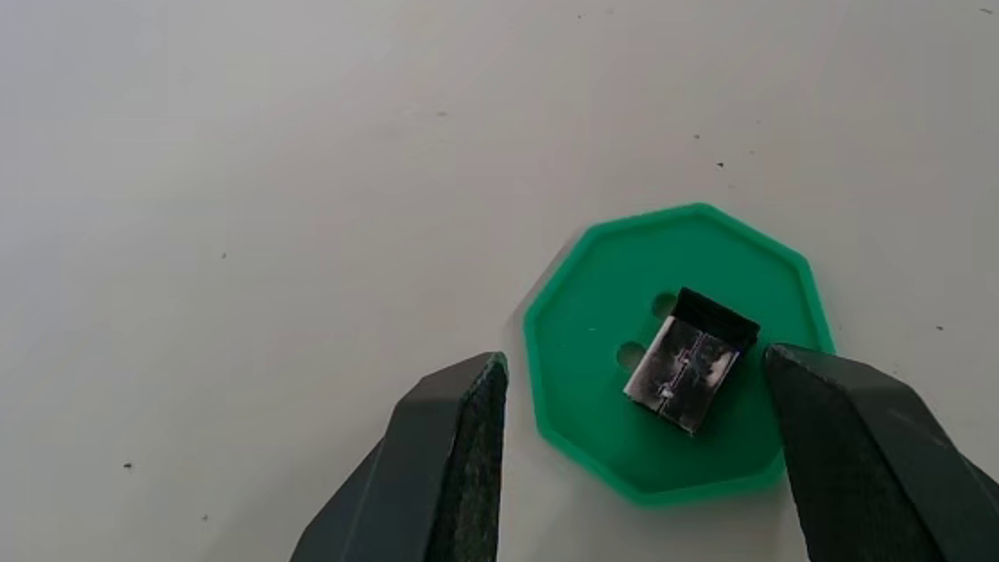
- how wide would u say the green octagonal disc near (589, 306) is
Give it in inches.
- about 1.8 inches
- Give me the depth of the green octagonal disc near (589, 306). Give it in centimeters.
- about 11.3 centimeters
